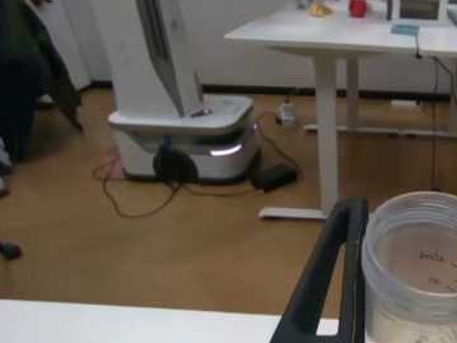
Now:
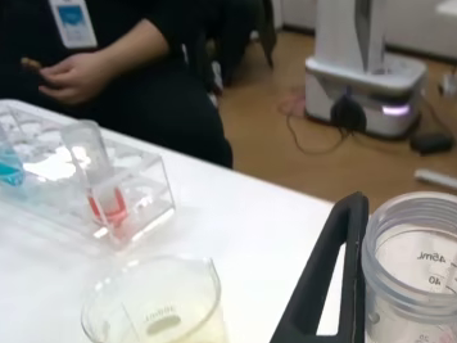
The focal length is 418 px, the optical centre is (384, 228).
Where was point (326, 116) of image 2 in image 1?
[150, 172]
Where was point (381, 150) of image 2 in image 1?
[220, 196]
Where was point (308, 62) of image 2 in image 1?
[112, 117]
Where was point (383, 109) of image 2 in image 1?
[211, 153]
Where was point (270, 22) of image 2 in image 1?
[64, 82]
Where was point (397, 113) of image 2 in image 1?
[229, 154]
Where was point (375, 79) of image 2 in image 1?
[195, 122]
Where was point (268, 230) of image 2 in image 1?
out of view
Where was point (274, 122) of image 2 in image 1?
[86, 191]
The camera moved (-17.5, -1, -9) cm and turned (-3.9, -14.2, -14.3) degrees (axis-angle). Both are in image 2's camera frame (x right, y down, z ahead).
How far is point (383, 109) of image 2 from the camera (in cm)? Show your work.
In image 1: (211, 153)
Lens distortion: small
With the camera's turn undone = (211, 153) rotated by (3.9, 14.2, 14.3) degrees = (346, 103)
Disparity in x = 346 - 383 = -37 px
Pixels from centre = 346 - 384 = -38 px
Depth = (focal length * move right - pixels from centre * move ahead) / disparity = (418 * (-17.5) - (-38) * (-9)) / (-37) = (-7315 - 342) / (-37) = -7657 / (-37) = 206.9 cm
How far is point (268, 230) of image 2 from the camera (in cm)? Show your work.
In image 1: out of view, so can't triangulate
Depth ~ 47.3 cm
